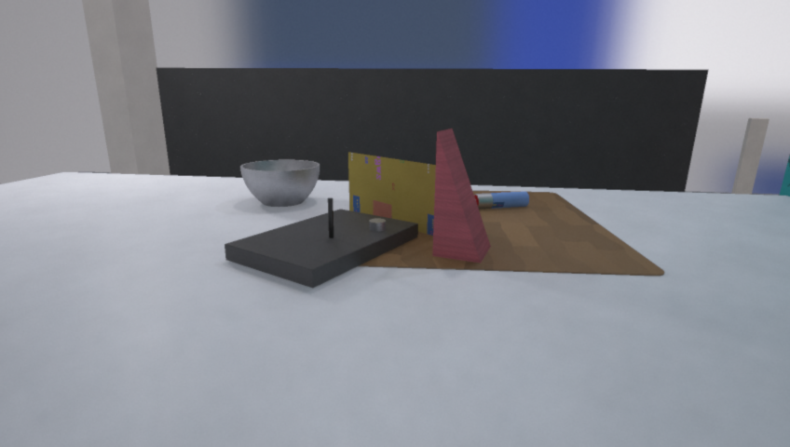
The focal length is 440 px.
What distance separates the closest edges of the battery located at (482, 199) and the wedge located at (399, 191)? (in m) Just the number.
0.06
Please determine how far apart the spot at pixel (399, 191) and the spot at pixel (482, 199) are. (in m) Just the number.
0.12
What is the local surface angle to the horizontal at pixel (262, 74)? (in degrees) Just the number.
90
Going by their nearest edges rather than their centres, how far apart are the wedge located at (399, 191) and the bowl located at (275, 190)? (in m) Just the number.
0.05
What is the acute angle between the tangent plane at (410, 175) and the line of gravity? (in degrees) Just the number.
0
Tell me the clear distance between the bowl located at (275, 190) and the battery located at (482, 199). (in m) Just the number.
0.19
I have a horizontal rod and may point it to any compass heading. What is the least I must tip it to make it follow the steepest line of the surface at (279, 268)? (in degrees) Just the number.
90
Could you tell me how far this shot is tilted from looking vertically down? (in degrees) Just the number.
74
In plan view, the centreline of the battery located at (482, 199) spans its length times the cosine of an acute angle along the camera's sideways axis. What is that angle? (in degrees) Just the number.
15
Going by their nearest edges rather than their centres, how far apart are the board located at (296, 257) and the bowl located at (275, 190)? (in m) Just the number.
0.08
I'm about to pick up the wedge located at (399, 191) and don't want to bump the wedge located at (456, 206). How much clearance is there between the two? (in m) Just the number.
0.01
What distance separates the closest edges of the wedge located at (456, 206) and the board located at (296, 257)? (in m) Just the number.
0.03
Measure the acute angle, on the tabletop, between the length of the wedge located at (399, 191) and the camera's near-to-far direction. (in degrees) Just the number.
44
